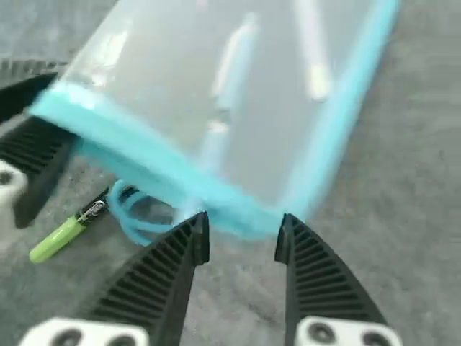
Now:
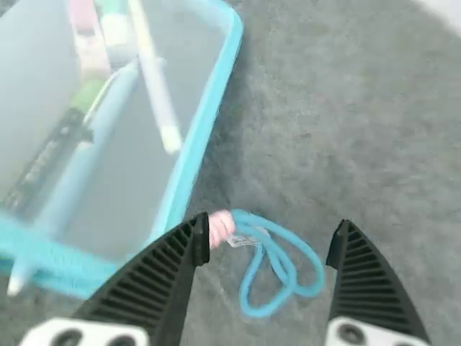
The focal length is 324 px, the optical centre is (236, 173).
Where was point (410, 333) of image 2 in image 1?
on the gripper
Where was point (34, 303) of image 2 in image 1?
hidden
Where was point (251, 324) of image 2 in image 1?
hidden
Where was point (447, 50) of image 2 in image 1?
out of view
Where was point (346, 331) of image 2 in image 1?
on the gripper
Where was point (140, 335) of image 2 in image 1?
on the gripper
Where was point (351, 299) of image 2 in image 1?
on the gripper
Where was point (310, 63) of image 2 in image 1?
out of view
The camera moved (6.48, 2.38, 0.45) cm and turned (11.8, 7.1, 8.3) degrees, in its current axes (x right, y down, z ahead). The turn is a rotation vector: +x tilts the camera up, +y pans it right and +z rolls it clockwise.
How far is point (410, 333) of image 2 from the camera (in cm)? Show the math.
In image 1: it moves with the camera, so can't triangulate
Depth by eye ≈ 7.7 cm
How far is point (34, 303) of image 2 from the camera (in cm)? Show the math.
In image 1: hidden, so can't triangulate
Depth by eye ≈ 20.2 cm
